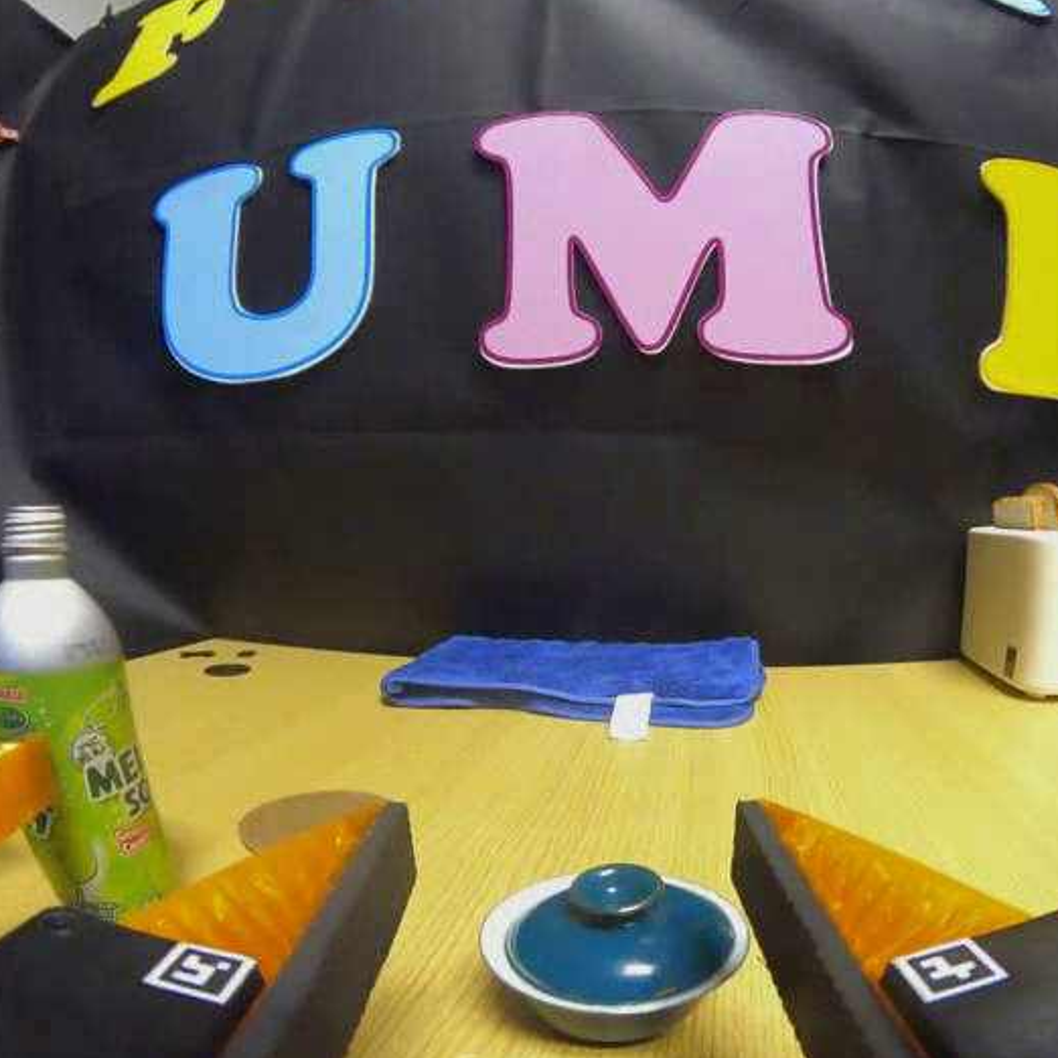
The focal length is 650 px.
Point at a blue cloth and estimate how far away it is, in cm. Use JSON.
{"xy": [546, 675], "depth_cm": 61.9}
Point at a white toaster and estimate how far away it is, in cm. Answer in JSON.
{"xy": [1050, 580], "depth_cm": 46.6}
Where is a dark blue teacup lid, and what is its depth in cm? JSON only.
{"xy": [619, 939], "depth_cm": 14.4}
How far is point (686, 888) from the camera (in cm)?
17.1
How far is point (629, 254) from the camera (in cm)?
59.6
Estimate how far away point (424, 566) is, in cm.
72.6
